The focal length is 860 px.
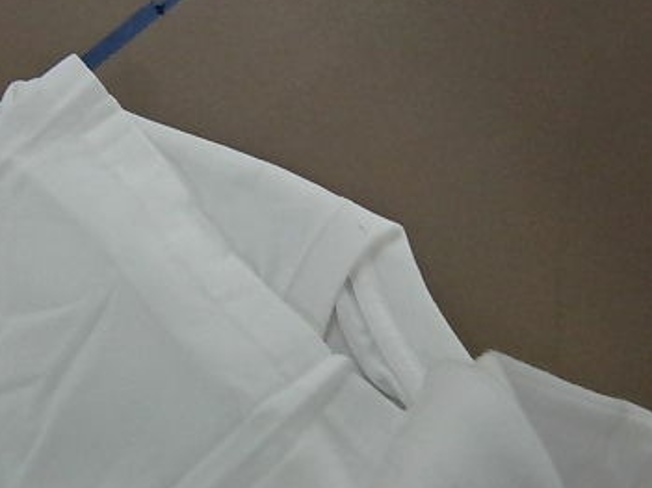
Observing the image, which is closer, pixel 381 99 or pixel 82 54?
pixel 381 99

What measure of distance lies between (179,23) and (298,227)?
0.120 m

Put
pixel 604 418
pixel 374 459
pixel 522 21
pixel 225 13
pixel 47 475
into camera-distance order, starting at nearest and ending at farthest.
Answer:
pixel 604 418
pixel 374 459
pixel 47 475
pixel 522 21
pixel 225 13

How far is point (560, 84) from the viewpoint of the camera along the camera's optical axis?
1.175ft

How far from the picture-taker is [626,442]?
299 millimetres

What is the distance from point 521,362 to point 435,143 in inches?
3.79

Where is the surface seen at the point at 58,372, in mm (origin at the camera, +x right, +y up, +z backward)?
(-111, -53, -355)

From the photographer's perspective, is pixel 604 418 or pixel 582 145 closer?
pixel 604 418

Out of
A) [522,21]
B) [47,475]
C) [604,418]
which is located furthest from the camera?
[522,21]

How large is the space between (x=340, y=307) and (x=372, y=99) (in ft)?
0.306

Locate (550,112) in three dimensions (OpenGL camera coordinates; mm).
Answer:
(92, 54, -356)

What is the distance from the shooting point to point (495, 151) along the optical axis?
0.355 m

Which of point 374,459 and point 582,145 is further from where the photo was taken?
point 582,145

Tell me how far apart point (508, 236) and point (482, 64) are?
0.077 meters

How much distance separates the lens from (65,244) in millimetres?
370

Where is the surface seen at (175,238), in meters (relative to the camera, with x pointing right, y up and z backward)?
(-0.064, 0.002, -0.361)

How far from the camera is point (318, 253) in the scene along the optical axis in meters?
0.350

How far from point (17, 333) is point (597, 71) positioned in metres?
0.267

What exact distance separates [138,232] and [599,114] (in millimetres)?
197

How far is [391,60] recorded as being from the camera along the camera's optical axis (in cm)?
37.3

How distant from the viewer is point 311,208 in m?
0.355

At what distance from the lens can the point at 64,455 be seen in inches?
13.65

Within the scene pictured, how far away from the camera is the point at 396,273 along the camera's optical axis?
34.3 cm
